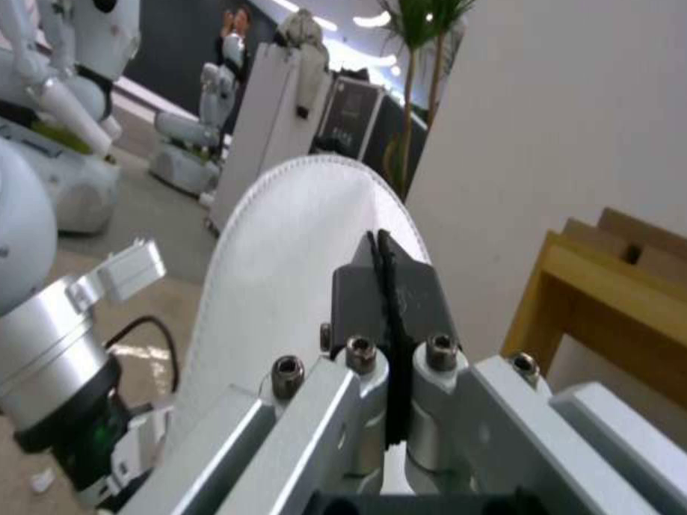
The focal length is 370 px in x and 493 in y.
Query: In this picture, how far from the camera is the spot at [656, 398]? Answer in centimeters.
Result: about 127.7 centimeters
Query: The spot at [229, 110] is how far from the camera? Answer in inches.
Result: about 125.4 inches
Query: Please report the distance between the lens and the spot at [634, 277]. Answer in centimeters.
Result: about 99.5 centimeters
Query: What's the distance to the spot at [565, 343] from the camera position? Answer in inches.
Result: about 58.7 inches
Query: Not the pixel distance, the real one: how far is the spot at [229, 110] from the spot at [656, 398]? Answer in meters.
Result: about 3.136 meters
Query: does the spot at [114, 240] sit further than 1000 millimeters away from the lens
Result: yes
